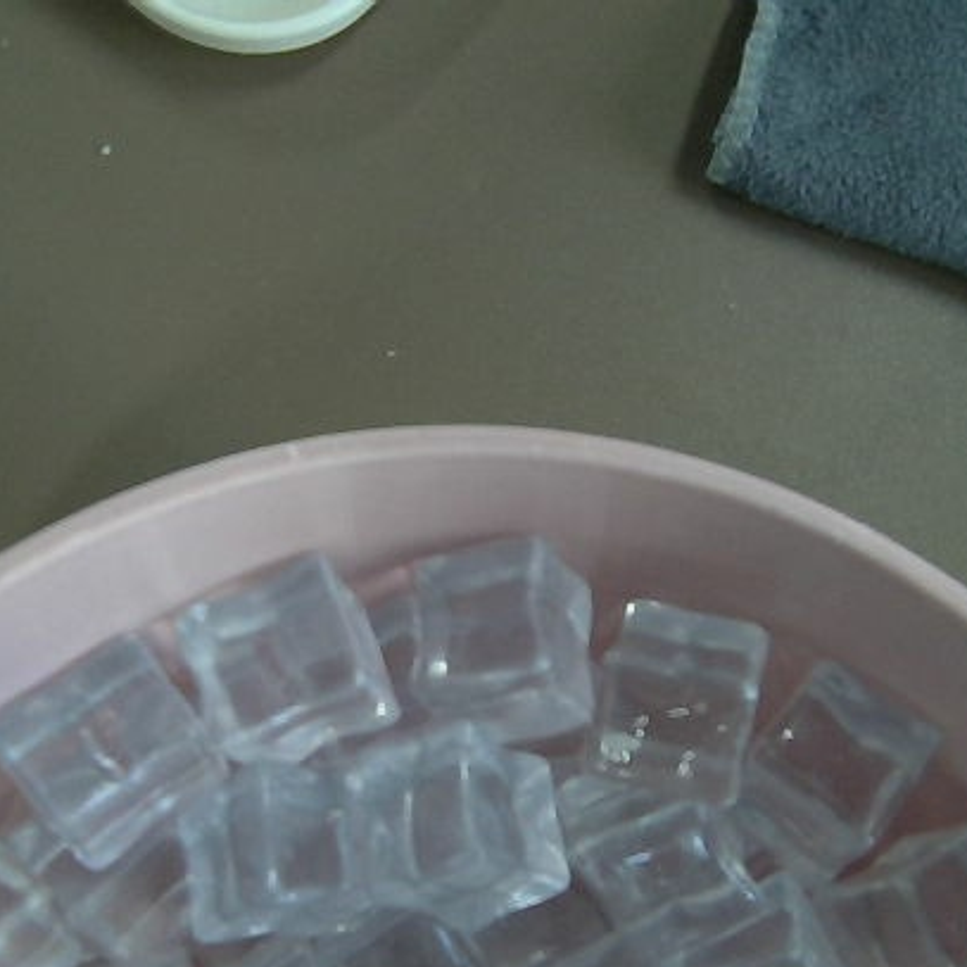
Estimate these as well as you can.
Prompt: How far does the camera sit from the ice at 103,747?
Response: ~6.1 in

Prompt: Determine whether the ice at 103,747 is wider than 0.4 in. Reply YES or NO.
Response: YES

